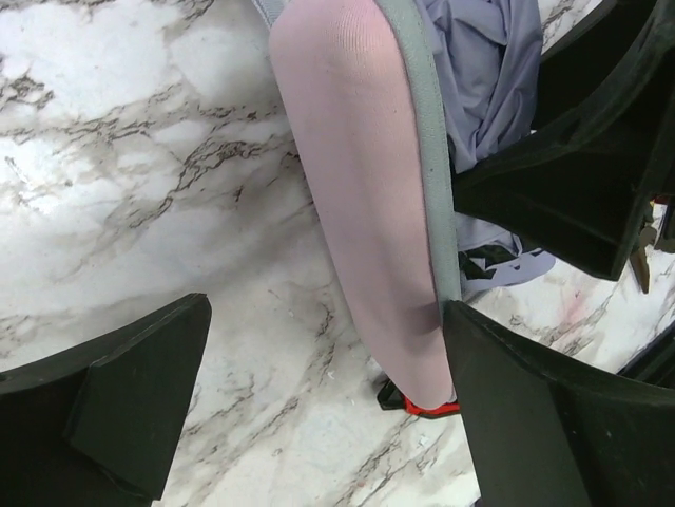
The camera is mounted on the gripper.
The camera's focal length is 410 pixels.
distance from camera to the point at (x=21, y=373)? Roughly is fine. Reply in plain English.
The z-distance from the camera to the point at (x=21, y=373) is 8 centimetres.

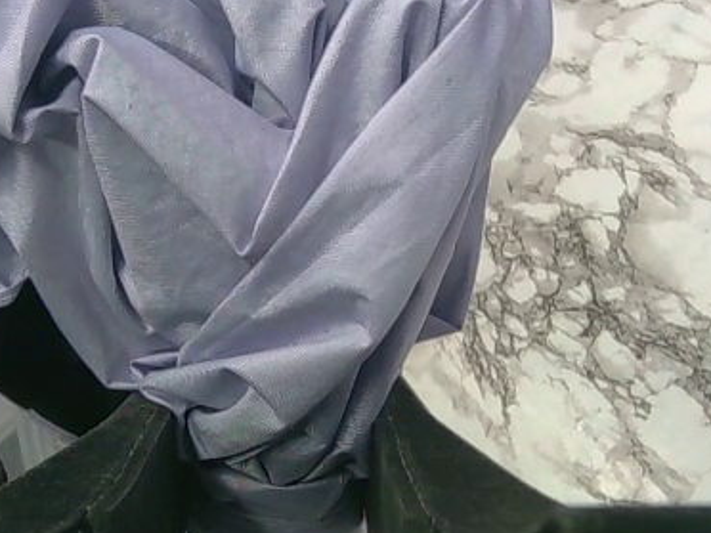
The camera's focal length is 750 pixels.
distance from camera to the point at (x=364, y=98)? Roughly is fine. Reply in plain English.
The z-distance from the camera to the point at (x=364, y=98) is 10 centimetres.

